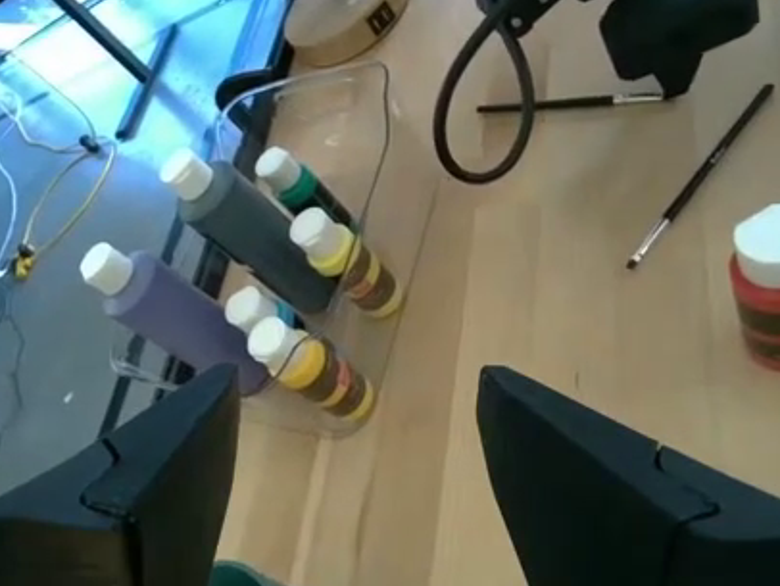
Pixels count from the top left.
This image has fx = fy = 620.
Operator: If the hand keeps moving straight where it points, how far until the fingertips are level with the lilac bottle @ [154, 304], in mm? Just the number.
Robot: 276
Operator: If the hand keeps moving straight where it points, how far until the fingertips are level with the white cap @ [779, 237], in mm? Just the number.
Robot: 130
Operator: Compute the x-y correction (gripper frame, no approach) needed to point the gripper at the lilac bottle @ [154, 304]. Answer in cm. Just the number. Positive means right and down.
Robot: [-10, 9]
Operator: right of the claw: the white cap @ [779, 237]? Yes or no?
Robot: yes
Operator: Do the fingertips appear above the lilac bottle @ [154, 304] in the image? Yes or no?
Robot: no
